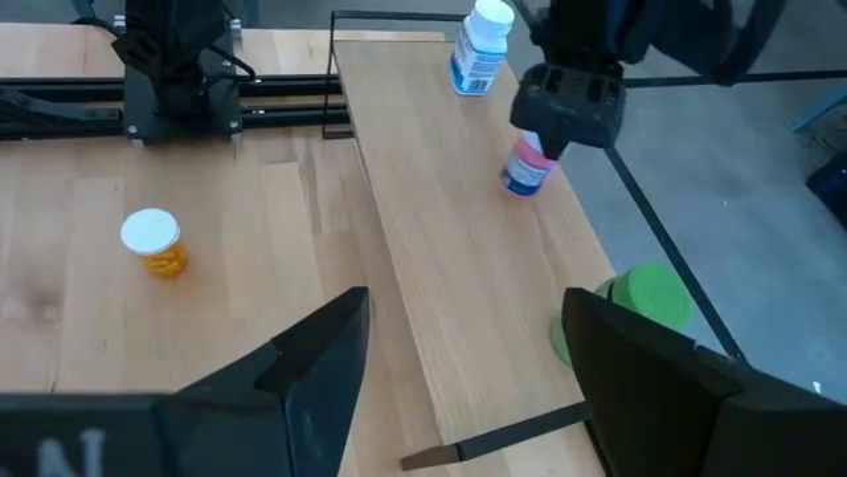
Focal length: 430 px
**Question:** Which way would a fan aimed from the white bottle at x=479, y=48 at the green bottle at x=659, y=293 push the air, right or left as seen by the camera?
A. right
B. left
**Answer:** A. right

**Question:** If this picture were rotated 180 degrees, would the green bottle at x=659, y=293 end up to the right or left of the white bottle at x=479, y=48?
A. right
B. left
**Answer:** B. left

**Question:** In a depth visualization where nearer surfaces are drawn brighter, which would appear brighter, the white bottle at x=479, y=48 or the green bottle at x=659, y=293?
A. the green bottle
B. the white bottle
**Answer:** A. the green bottle

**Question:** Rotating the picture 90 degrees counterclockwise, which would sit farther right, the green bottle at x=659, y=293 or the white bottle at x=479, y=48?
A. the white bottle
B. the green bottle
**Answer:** B. the green bottle

